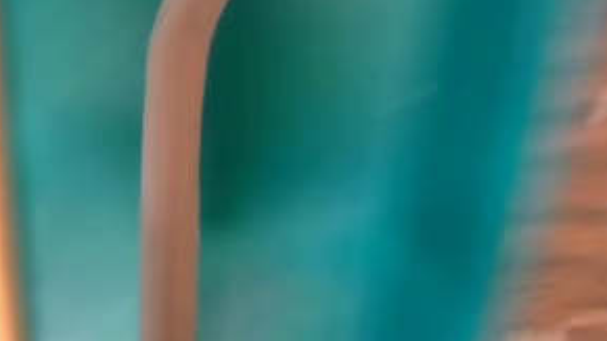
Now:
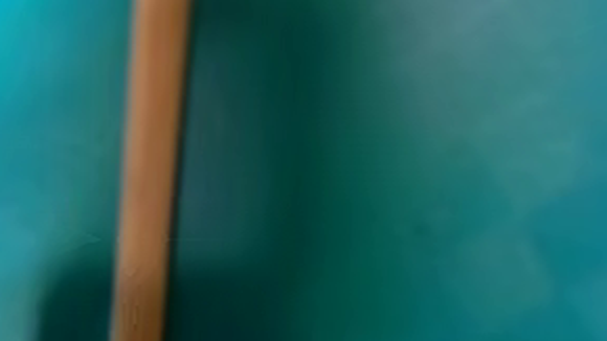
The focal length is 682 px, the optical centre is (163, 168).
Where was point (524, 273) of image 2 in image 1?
[300, 241]
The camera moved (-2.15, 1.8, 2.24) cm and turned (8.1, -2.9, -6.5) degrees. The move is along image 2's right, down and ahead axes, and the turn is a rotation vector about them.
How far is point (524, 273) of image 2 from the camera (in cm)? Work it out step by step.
In image 1: (300, 241)
Lens distortion: small
Without the rotation = (300, 241) rotated by (-8.1, 2.9, 6.5) degrees = (325, 360)
Shift in x = 325 - 524 = -199 px
Pixels from centre = 325 - 163 = 162 px
Depth = (focal length * move right - pixels from centre * move ahead) / shift = (682 * (-2.15) - 162 * 2.24) / (-199) = (-1466.3 - 362.88) / (-199) = -1829.18 / (-199) = 9.2 cm
